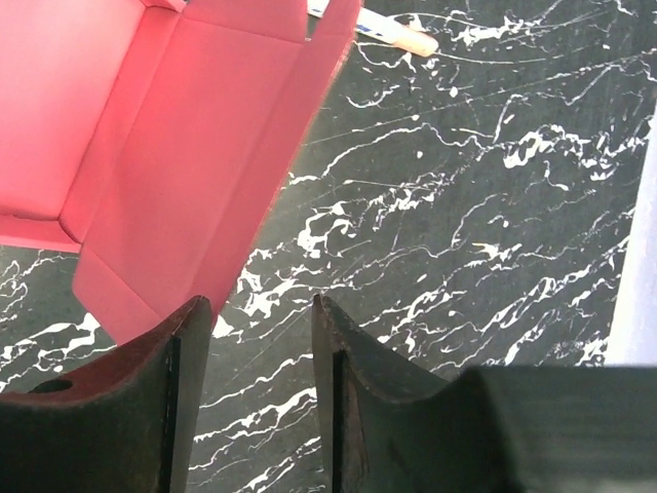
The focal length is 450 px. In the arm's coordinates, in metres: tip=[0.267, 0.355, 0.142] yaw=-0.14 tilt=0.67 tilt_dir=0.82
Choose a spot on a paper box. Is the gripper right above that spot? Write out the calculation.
Paper box: at (98, 122)
Spot straight below the gripper: (175, 216)
Error right in the image ≈ -0.036 m
Error up in the image ≈ 0.054 m
Image right, in the arm's axes = (cos(yaw), sin(yaw)) = (cos(-0.14), sin(-0.14)) = (0.990, -0.140)
Image up, in the arm's axes = (-sin(yaw), cos(yaw)) = (0.140, 0.990)
Move = error right × image right + error up × image up = -0.036 × (0.990, -0.140) + 0.054 × (0.140, 0.990) = (-0.028, 0.059) m
Target = tip + move = (0.267, 0.355) + (-0.028, 0.059) = (0.239, 0.414) m
Length of the move = √((-0.028)² + 0.059²) = 0.065 m
Lined up (within 0.02 m)? 0.065 ≥ 0.02, so no
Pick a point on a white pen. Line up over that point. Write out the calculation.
White pen: at (376, 26)
Spot straight below the gripper: (175, 216)
Error right in the image ≈ 0.123 m
Error up in the image ≈ 0.105 m
Image right, in the arm's axes = (cos(yaw), sin(yaw)) = (cos(-0.14), sin(-0.14)) = (0.990, -0.140)
Image up, in the arm's axes = (-sin(yaw), cos(yaw)) = (0.140, 0.990)
Move = error right × image right + error up × image up = 0.123 × (0.990, -0.140) + 0.105 × (0.140, 0.990) = (0.136, 0.087) m
Target = tip + move = (0.267, 0.355) + (0.136, 0.087) = (0.403, 0.442) m
Length of the move = √(0.136² + 0.087²) = 0.161 m
Lined up before moving (within 0.02 m)? 0.161 ≥ 0.02, so no
